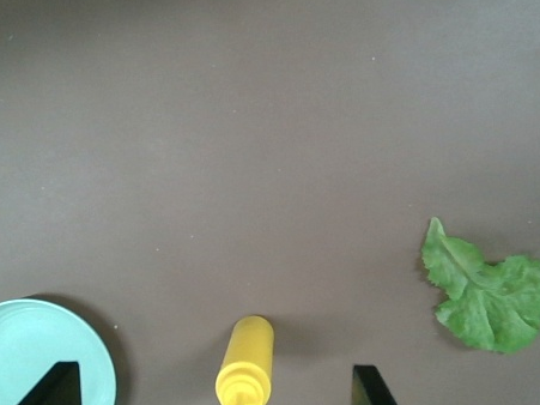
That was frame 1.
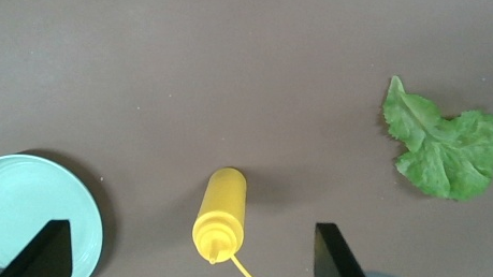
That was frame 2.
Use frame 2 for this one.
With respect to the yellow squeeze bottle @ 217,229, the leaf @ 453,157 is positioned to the right in the frame.
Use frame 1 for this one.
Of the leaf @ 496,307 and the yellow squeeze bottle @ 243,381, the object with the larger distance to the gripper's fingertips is the leaf.
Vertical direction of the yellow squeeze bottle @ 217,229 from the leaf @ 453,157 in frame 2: down
